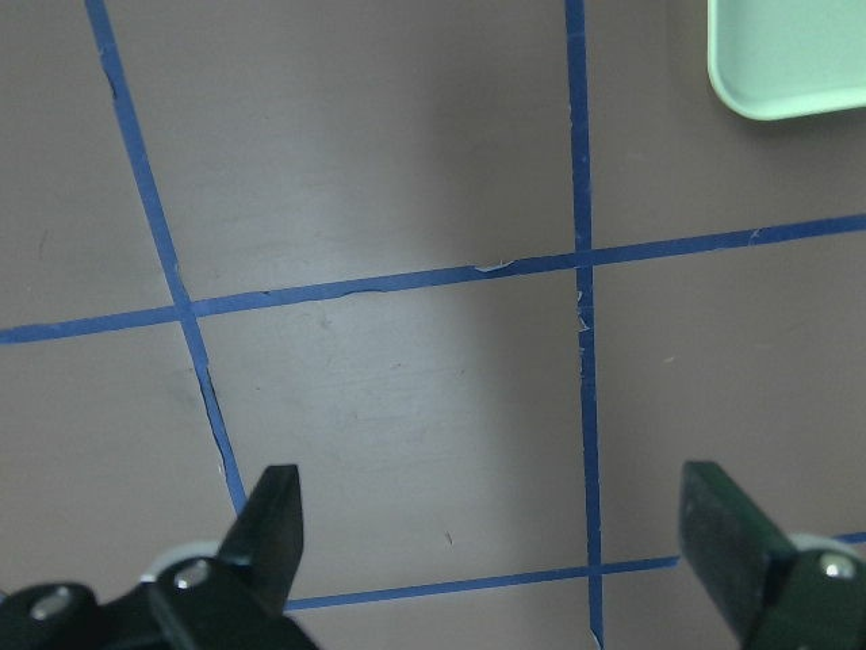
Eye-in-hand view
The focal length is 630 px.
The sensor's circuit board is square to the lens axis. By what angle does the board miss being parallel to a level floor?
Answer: roughly 22 degrees
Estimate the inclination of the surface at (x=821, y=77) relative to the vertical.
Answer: roughly 87 degrees
